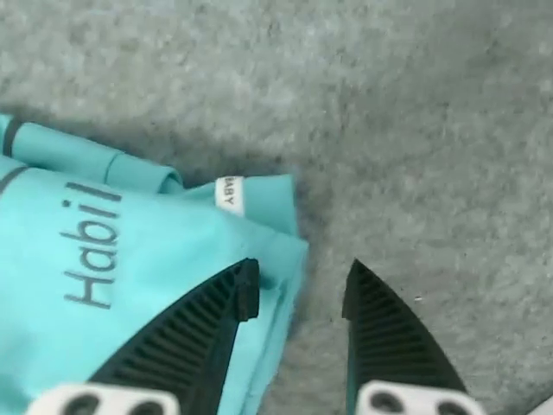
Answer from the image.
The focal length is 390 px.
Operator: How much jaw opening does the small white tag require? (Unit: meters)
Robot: 0.010
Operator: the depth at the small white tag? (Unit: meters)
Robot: 0.142
